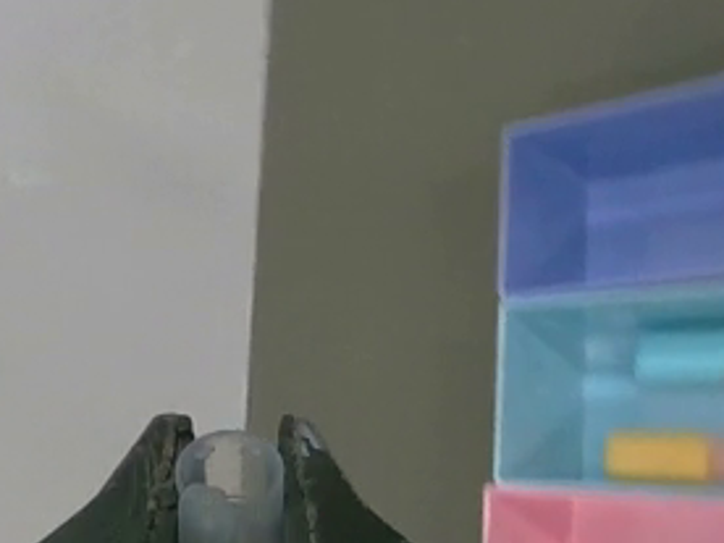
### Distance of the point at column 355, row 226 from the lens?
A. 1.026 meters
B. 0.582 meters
B.

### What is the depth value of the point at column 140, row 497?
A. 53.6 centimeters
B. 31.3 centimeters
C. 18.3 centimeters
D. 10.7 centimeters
D.

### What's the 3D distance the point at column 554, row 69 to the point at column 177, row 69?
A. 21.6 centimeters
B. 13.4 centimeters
A.

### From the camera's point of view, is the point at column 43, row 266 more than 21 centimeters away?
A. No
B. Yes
B.

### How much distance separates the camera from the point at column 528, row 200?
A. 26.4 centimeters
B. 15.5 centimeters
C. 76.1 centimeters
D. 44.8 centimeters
D.

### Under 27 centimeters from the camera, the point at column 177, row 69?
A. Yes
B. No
B.

